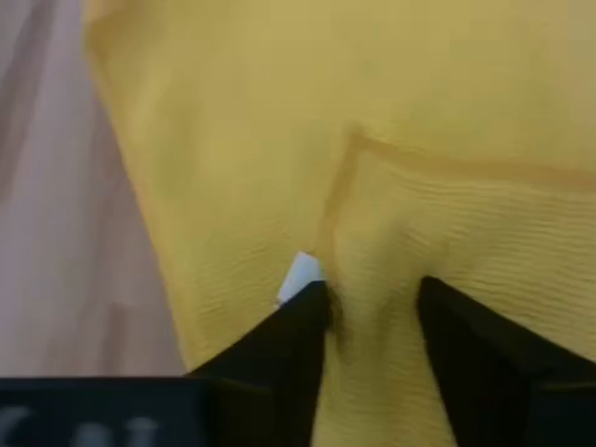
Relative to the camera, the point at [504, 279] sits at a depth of 8.8 cm.
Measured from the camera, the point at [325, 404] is 9.7 cm away.
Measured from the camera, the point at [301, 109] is 11.0 cm away.
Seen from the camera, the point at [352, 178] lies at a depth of 10.5 cm.
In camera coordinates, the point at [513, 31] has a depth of 9.7 cm.
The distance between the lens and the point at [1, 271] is 12.6 cm.
